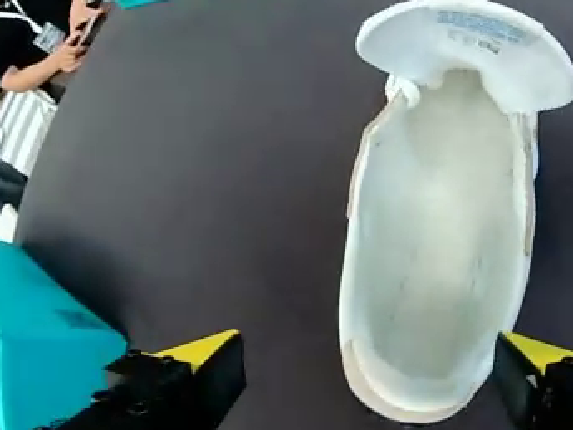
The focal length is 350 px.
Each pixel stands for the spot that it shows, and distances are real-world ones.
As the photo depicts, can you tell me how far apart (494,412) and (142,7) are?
0.66 metres

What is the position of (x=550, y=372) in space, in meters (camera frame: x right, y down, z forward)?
(0.056, 0.037, 0.056)

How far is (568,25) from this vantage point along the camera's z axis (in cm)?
21.7

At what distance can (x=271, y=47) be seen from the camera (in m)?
0.32

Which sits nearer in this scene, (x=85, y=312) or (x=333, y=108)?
(x=333, y=108)

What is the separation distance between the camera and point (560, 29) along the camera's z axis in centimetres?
22.0

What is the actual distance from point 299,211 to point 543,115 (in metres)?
0.21

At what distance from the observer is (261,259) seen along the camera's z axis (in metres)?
0.27

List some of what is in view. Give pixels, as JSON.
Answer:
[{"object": "shoe", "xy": [440, 211]}]

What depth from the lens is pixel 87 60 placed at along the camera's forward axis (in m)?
0.47

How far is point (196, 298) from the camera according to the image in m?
0.28

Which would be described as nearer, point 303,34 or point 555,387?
point 555,387

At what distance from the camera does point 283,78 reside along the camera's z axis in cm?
30.6

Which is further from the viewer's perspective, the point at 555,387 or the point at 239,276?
the point at 239,276

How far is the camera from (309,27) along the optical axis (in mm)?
314

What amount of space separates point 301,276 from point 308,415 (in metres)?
0.10

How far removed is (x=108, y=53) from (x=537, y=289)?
0.59 m

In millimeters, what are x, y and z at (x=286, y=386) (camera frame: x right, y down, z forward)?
(-5, 126, 239)
